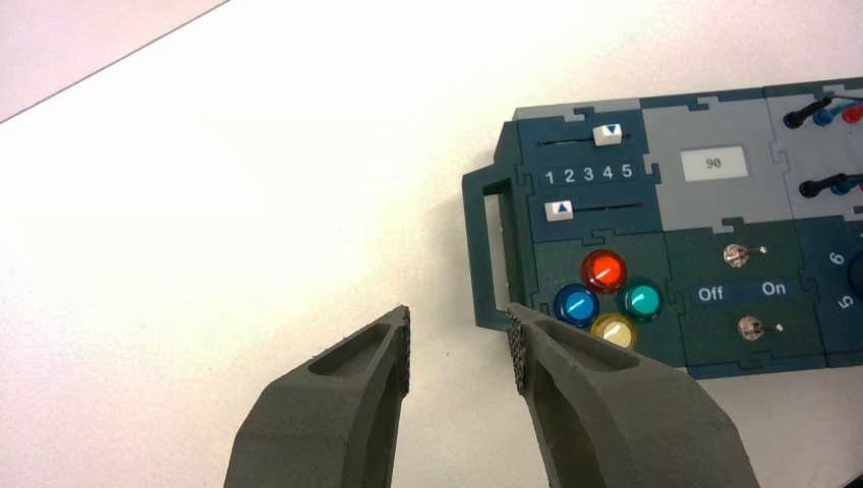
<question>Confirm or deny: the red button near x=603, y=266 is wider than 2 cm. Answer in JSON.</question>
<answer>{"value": true}</answer>
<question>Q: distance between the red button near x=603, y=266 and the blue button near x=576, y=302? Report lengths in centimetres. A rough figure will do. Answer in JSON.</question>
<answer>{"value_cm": 3}</answer>
